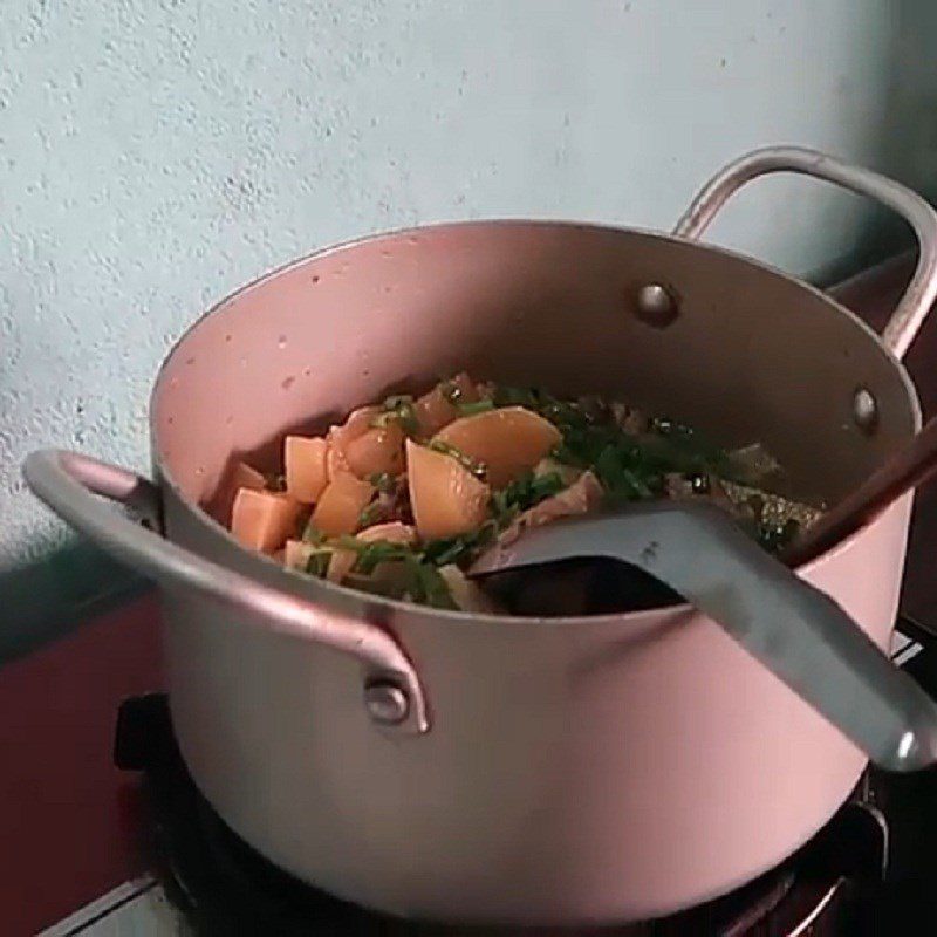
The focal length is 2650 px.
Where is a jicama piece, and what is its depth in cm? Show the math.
Location: (501, 440)
Edge pixels: (432, 439), (559, 442)
Size in pixels = √((559 - 432)² + (442 - 439)²) = 127 px
Actual size ≈ 3.9 cm
Distance = focal length × actual size / size in pixels = 2650 × 3.9 / 127 = 81.4 cm
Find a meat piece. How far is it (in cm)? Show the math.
Location: (558, 507)
Edge pixels: (498, 538), (601, 485)
Size in pixels = √((601 - 498)² + (538 - 485)²) = 116 px
Actual size ≈ 3.4 cm
Distance = focal length × actual size / size in pixels = 2650 × 3.4 / 116 = 77.7 cm
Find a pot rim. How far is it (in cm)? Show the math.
Location: (446, 615)
Edge pixels: (159, 486), (897, 357)
Size in pixels = √((897 - 159)² + (486 - 357)²) = 749 px
Actual size ≈ 18.4 cm
Distance = focal length × actual size / size in pixels = 2650 × 18.4 / 749 = 65.1 cm
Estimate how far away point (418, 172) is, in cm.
93.8
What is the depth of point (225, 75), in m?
0.856
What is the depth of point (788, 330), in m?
0.815
